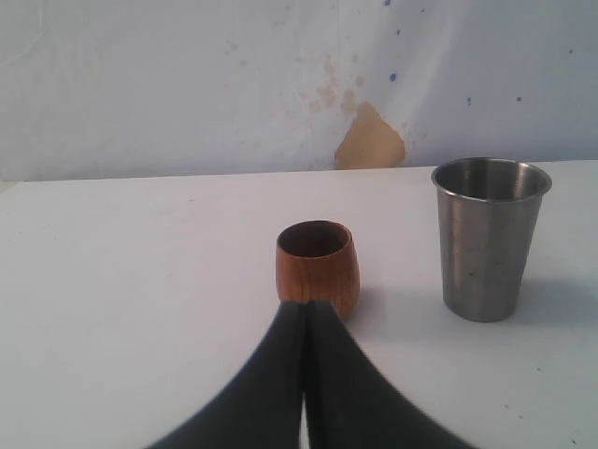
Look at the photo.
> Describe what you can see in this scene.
A reddish-brown cup and a taller, shiny metal cup stand on a white surface. Behind them is a pale wall with a tan patch and some small marks on it. The dark tip of the gripper shows at the bottom of the view.
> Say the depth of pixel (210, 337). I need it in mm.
415
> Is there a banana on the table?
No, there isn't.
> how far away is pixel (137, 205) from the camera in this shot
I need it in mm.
710
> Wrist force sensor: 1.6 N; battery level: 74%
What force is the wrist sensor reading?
The wrist force sensor reads 1.6 N.
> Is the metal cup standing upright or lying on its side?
Standing upright
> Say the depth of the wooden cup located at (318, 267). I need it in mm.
382
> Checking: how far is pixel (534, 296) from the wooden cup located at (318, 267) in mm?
204
